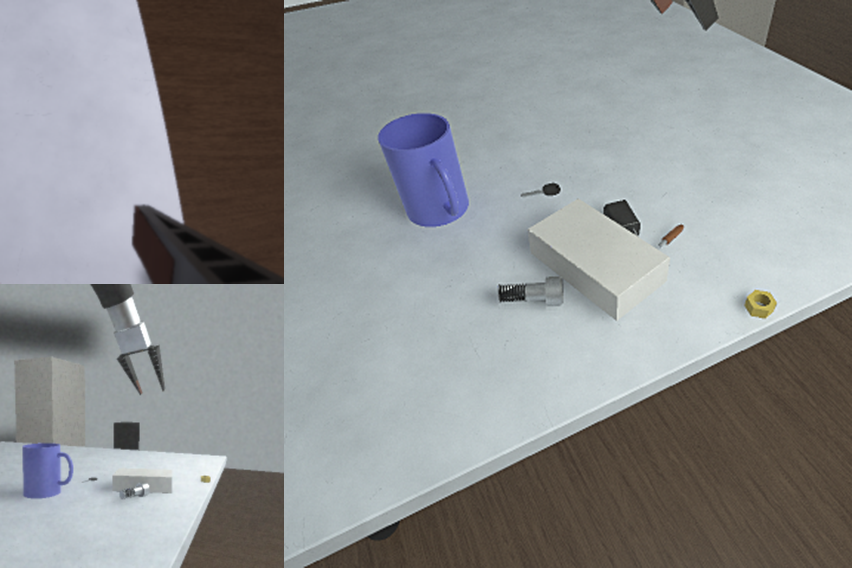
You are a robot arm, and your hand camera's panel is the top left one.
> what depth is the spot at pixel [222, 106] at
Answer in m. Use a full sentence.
The depth of the spot at pixel [222, 106] is 1.63m.
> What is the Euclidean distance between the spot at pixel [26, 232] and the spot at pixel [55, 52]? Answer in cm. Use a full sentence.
The vector from the spot at pixel [26, 232] to the spot at pixel [55, 52] has a length of 17cm.
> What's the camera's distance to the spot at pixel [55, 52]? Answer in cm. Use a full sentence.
From the viewpoint of this photo, the spot at pixel [55, 52] is 47cm away.
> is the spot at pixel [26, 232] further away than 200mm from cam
yes
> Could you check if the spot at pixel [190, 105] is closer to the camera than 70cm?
no
